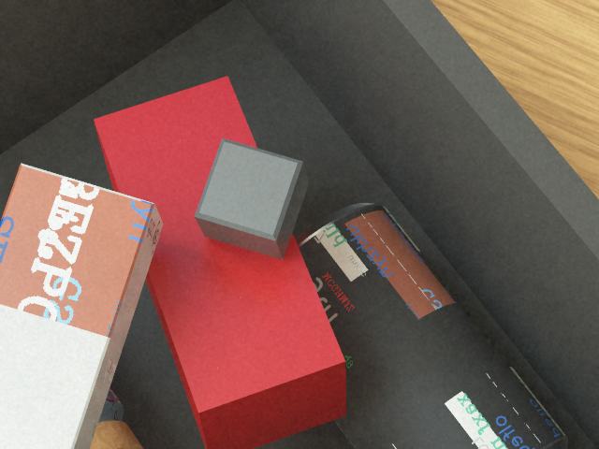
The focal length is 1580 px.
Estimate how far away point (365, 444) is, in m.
0.585
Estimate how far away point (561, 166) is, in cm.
48.8
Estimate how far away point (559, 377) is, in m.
0.609
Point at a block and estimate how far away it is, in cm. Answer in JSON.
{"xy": [219, 291], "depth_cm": 53.6}
